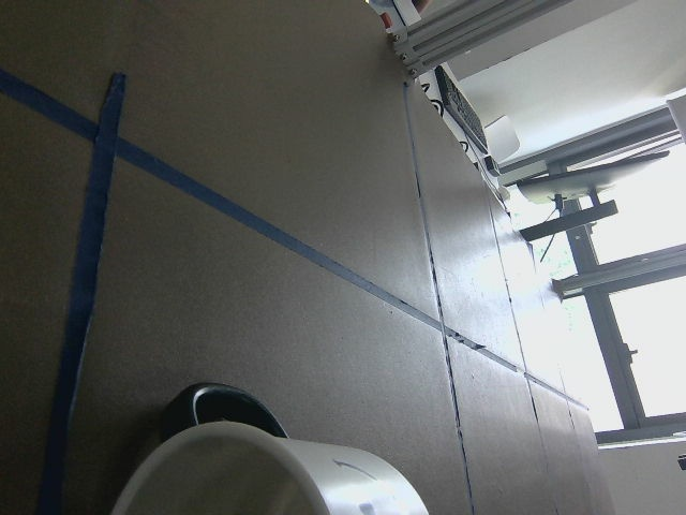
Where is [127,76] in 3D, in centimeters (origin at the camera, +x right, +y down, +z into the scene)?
(-10.5, -8.9, 24.1)

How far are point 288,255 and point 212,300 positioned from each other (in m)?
0.08

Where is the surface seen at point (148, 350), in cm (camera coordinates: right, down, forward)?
(-8.2, 3.8, 20.9)

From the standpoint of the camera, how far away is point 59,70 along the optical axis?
0.685ft

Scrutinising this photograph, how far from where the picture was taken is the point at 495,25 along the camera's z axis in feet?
2.05

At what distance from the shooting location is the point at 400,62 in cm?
68.2

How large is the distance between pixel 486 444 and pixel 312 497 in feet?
1.52

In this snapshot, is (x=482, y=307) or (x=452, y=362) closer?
(x=452, y=362)

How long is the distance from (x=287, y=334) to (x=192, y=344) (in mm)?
76

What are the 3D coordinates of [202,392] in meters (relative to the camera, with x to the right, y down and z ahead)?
(-0.058, 0.055, 0.205)

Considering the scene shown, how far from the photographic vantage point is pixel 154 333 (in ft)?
0.70

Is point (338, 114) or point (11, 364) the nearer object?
point (11, 364)

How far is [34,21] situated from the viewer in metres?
0.20

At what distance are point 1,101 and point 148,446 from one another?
0.14 meters

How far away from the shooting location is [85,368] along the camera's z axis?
183 mm

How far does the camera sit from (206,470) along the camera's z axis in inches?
6.89

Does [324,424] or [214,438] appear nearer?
[214,438]

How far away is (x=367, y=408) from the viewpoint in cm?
35.2

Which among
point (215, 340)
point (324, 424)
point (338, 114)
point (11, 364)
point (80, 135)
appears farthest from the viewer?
point (338, 114)

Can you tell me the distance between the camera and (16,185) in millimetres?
180

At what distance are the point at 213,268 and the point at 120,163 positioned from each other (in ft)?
0.22

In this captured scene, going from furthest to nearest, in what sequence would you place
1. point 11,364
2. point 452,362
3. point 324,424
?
point 452,362, point 324,424, point 11,364

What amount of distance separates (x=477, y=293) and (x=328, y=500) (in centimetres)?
59.1
